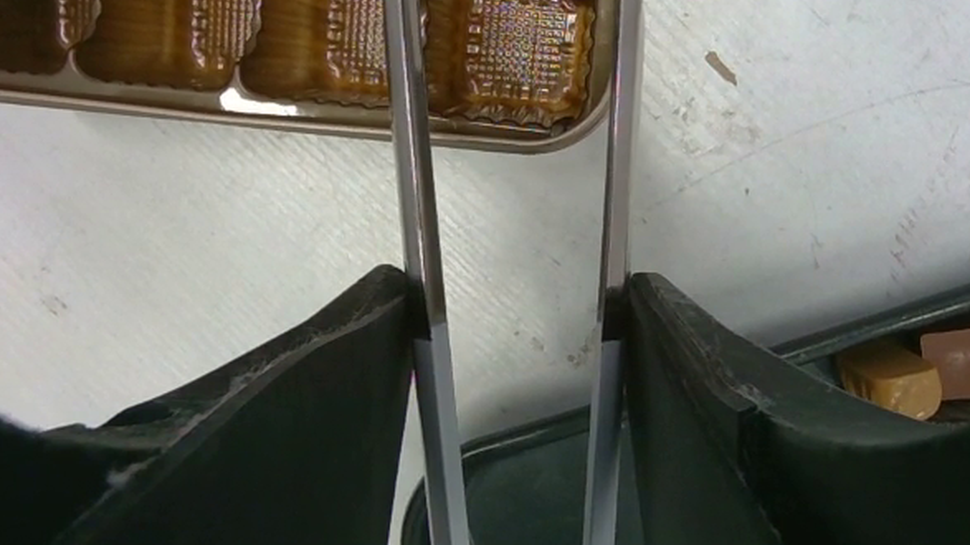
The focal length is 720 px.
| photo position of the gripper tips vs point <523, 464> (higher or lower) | higher |
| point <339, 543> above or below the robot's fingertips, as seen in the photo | below |
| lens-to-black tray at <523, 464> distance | 23.6 centimetres |
